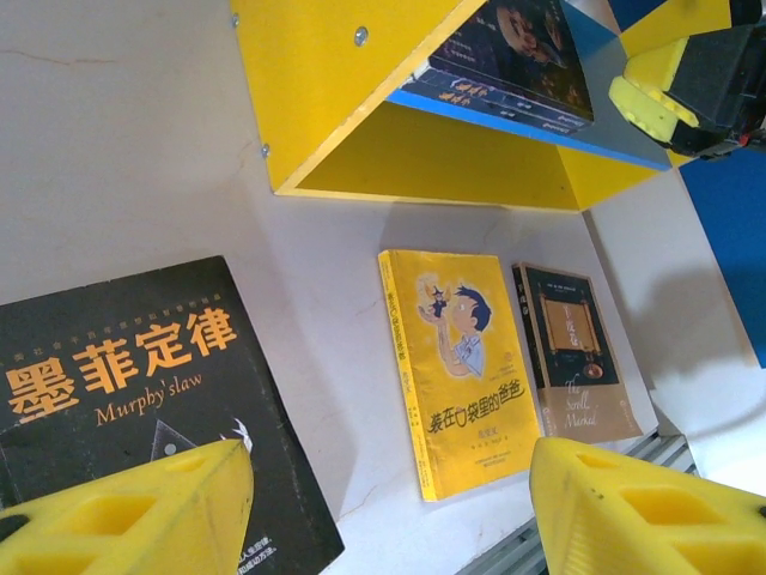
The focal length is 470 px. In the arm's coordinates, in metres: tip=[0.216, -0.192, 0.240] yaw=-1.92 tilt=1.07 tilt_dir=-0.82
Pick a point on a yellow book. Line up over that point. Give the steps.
Yellow book: pixel (461, 361)
Spot straight below the gripper: (128, 496)
Offset right in the picture ≈ 0.247 m
Offset up in the picture ≈ 0.116 m
Picture right, in the arm's axes = (cos(yaw), sin(yaw)) = (cos(-1.92), sin(-1.92)) = (-0.342, -0.940)
Picture up, in the arm's axes = (-sin(yaw), cos(yaw)) = (0.940, -0.342)
Move = offset right · picture right + offset up · picture up = 0.247 · (-0.342, -0.940) + 0.116 · (0.940, -0.342) = (0.025, -0.272) m
New position = tip + move = (0.216, -0.192) + (0.025, -0.272) = (0.241, -0.464) m
Length of the move = √(0.025² + (-0.272)²) = 0.273 m
Lined up to begin with (within 0.02 m)? 0.273 ≥ 0.02, so no
